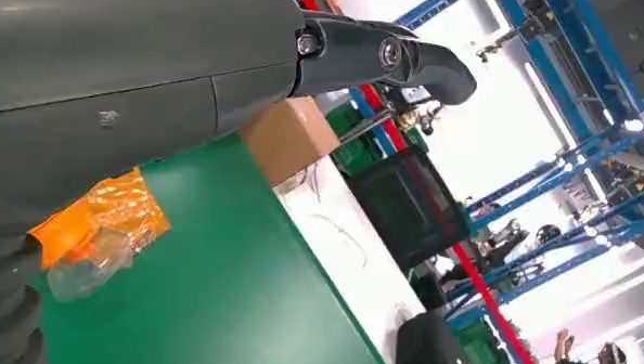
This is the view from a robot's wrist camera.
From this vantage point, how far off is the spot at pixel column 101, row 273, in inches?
The camera is separated from the spot at pixel column 101, row 273 by 15.8 inches.
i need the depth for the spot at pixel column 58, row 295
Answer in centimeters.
The distance between the lens and the spot at pixel column 58, row 295 is 36.9 centimeters.
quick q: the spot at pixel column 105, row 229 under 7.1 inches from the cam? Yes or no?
no
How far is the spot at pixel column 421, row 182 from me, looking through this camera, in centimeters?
From where the picture was taken, the spot at pixel column 421, row 182 is about 172.1 centimeters away.
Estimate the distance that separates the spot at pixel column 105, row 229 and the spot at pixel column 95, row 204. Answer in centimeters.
The direct distance between the spot at pixel column 105, row 229 and the spot at pixel column 95, row 204 works out to 2.8 centimeters.
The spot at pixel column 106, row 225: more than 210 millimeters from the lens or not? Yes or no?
yes
